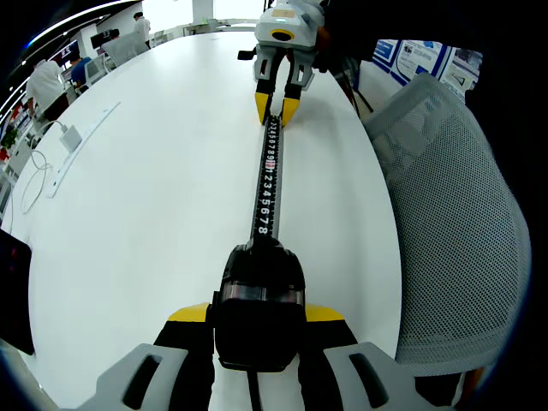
Out of point (408, 201) and the case seen at (259, 300), closest to the camera is the case seen at (259, 300).
From the viewpoint of this photo, point (162, 283) is 149 millimetres away.
The range from the camera to point (326, 211) is 198 millimetres.
Measured in 3D, the distance from the case seen at (259, 300) to point (218, 123) is 261 millimetres.
